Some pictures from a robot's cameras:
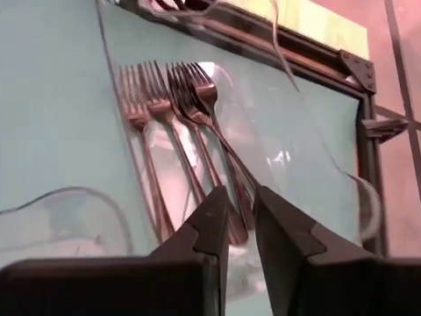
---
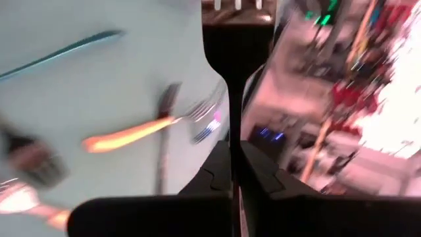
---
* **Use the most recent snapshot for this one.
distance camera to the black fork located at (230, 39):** 8.0 centimetres.
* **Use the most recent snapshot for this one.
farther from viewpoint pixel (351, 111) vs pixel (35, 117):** Pixel (351, 111).
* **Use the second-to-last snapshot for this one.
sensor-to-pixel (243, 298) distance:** 26.8 centimetres.
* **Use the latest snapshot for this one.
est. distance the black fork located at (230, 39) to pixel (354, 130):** 369.0 centimetres.
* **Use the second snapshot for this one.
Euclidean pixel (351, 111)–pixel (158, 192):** 351.4 centimetres.
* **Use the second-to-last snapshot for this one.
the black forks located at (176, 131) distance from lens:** 31.6 centimetres.
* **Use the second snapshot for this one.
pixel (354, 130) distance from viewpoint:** 310.0 centimetres.
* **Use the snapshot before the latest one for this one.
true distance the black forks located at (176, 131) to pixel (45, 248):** 16.5 centimetres.
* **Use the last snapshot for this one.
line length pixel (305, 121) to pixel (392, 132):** 115.6 centimetres.
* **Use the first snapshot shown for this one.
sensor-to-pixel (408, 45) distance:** 231.0 centimetres.
